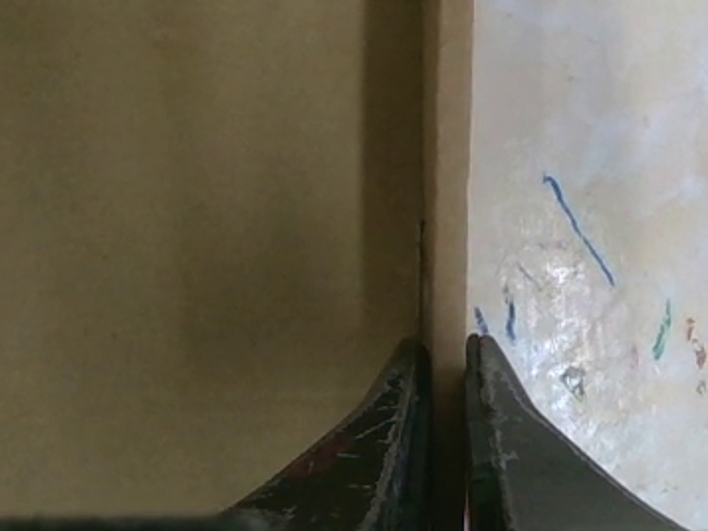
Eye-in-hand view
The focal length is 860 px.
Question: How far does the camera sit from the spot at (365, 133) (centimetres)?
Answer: Roughly 15 centimetres.

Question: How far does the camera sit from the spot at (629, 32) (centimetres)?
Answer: 15 centimetres, roughly.

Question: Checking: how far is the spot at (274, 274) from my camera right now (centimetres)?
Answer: I'd say 15 centimetres.

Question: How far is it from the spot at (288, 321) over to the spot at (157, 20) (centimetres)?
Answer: Close to 6 centimetres.

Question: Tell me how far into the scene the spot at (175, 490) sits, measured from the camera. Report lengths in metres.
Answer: That's 0.15 metres.

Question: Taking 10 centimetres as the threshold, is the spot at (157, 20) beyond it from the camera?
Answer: Yes

